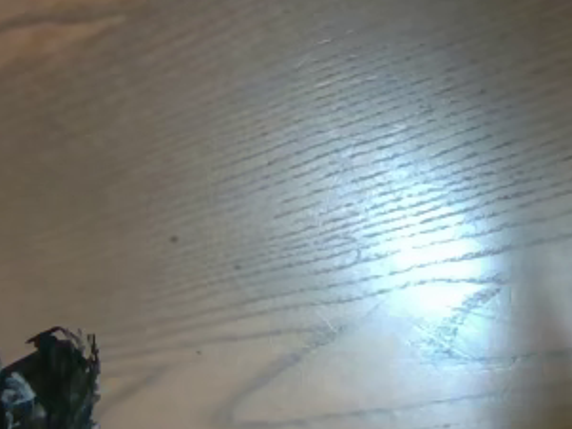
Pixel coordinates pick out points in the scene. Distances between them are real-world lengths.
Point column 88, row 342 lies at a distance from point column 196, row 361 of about 6.2 cm.
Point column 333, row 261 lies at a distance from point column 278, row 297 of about 3.8 cm.
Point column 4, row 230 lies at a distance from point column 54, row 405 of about 27.4 cm.
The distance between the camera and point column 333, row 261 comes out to 30.9 cm.
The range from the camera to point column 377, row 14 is 24.5 cm.
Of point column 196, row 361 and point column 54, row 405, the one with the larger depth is point column 196, row 361.
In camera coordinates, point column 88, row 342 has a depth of 37.2 cm.
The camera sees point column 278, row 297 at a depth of 32.7 cm.
